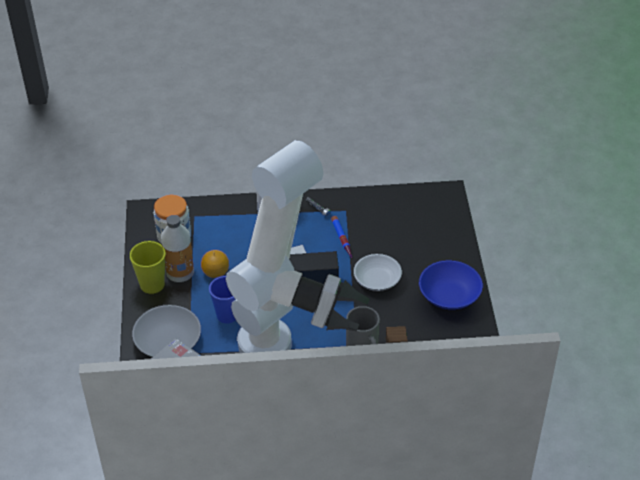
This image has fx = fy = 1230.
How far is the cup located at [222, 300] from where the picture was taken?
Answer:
About 2.66m
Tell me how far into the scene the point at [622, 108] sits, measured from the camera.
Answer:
About 4.17m
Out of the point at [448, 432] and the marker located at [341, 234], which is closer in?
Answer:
The point at [448, 432]
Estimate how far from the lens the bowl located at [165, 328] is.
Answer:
About 2.71m
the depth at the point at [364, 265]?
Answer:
About 2.83m
